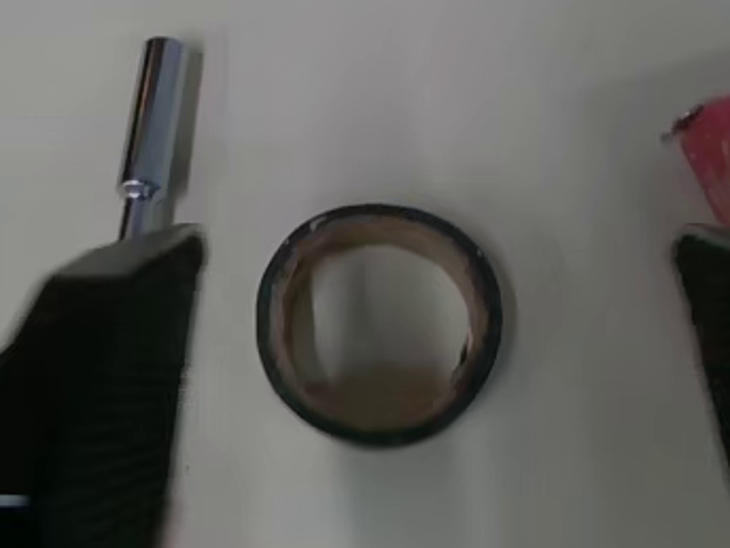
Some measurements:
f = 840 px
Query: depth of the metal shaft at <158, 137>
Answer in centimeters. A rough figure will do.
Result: 16
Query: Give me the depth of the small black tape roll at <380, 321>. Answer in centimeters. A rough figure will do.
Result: 15
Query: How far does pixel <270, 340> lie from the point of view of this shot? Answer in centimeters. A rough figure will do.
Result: 14
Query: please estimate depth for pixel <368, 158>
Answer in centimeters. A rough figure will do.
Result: 16
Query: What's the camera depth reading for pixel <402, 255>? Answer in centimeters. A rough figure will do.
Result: 15
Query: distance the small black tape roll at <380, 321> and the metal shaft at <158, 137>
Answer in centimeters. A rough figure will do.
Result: 6
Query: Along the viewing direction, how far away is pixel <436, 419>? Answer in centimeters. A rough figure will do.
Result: 14
